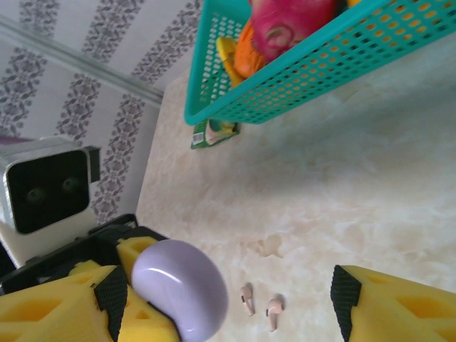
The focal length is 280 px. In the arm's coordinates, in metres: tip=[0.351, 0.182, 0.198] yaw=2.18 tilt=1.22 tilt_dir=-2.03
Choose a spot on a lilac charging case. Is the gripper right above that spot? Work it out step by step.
Lilac charging case: at (174, 277)
Where the gripper would land: (443, 304)
Gap right in the image ≈ -0.029 m
Gap up in the image ≈ 0.004 m
Image right, in the arm's axes = (cos(yaw), sin(yaw)) = (cos(2.18), sin(2.18)) = (-0.572, 0.820)
Image up, in the arm's axes = (-sin(yaw), cos(yaw)) = (-0.820, -0.572)
Move = gap right × image right + gap up × image up = -0.029 × (-0.572, 0.820) + 0.004 × (-0.820, -0.572) = (0.013, -0.026) m
New position = tip + move = (0.351, 0.182) + (0.013, -0.026) = (0.364, 0.156) m
Length of the move = √(0.013² + (-0.026)²) = 0.029 m
Lined up (within 0.02 m)? 0.029 ≥ 0.02, so no
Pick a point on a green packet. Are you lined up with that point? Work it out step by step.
Green packet: at (211, 132)
Where the gripper would land: (443, 304)
Gap right in the image ≈ -0.246 m
Gap up in the image ≈ 0.287 m
Image right, in the arm's axes = (cos(yaw), sin(yaw)) = (cos(2.18), sin(2.18)) = (-0.572, 0.820)
Image up, in the arm's axes = (-sin(yaw), cos(yaw)) = (-0.820, -0.572)
Move = gap right × image right + gap up × image up = -0.246 × (-0.572, 0.820) + 0.287 × (-0.820, -0.572) = (-0.095, -0.366) m
New position = tip + move = (0.351, 0.182) + (-0.095, -0.366) = (0.256, -0.184) m
Length of the move = √((-0.095)² + (-0.366)²) = 0.378 m
Lined up (within 0.02 m)? 0.378 ≥ 0.02, so no
